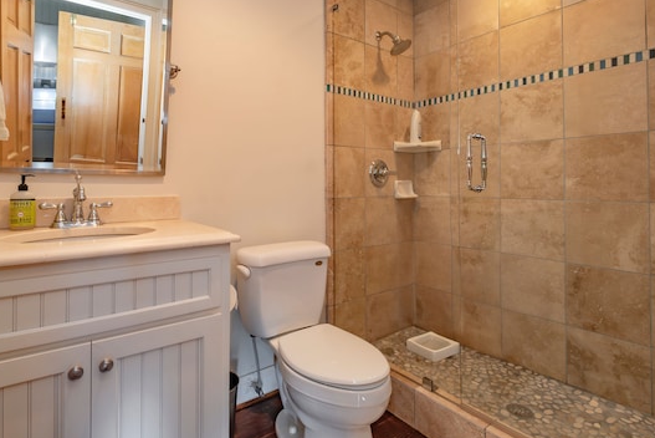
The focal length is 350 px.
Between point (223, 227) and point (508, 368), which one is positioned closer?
point (223, 227)

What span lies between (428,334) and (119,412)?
1783mm

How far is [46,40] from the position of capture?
1126 millimetres

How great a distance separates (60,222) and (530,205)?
211 cm

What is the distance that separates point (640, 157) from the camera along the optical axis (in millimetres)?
1548

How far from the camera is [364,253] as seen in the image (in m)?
2.08

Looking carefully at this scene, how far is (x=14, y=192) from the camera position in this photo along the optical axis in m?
1.10

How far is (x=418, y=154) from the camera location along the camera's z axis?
2304mm

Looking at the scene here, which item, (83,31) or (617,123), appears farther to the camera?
(617,123)

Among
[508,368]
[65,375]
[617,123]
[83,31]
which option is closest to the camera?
[65,375]

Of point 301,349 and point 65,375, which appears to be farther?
point 301,349

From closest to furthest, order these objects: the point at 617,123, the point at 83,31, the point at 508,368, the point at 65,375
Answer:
1. the point at 65,375
2. the point at 83,31
3. the point at 617,123
4. the point at 508,368

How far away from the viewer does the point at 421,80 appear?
89.7 inches

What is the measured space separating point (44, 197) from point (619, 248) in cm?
233

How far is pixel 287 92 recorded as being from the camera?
1731 mm

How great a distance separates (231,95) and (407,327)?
1786 millimetres

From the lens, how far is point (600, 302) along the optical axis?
169cm

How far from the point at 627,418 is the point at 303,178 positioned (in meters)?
1.71

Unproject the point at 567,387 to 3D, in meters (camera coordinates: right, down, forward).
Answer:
(1.12, 0.79, 1.77)

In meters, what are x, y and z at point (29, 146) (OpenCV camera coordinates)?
(-1.04, -0.25, 1.12)

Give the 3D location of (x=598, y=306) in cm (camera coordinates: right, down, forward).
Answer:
(122, 39, 170)

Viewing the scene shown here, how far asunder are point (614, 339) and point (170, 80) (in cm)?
222

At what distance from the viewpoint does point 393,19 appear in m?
2.16
